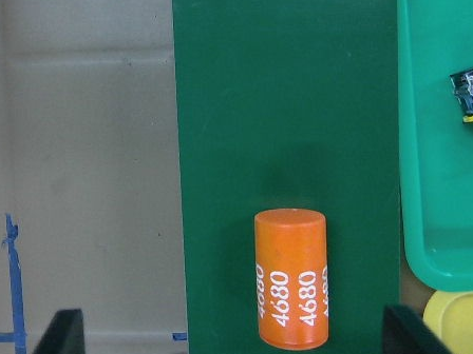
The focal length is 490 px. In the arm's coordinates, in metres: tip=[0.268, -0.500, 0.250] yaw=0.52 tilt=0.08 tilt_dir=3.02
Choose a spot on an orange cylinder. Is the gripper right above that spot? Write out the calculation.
Orange cylinder: pixel (291, 269)
Where the gripper would land: (228, 214)
Offset right in the picture ≈ 0.040 m
Offset up in the picture ≈ -0.030 m
Picture right, in the arm's axes = (cos(yaw), sin(yaw)) = (cos(0.52), sin(0.52)) = (0.868, 0.497)
Picture up, in the arm's axes = (-sin(yaw), cos(yaw)) = (-0.497, 0.868)
Move = offset right * picture right + offset up * picture up = 0.040 * (0.868, 0.497) + (-0.030) * (-0.497, 0.868) = (0.050, -0.006) m
New position = tip + move = (0.268, -0.500) + (0.050, -0.006) = (0.318, -0.506) m
Distance to move = sqrt(0.050^2 + (-0.006)^2) = 0.050 m
Lined up (within 0.02 m)? 0.050 >= 0.02, so no
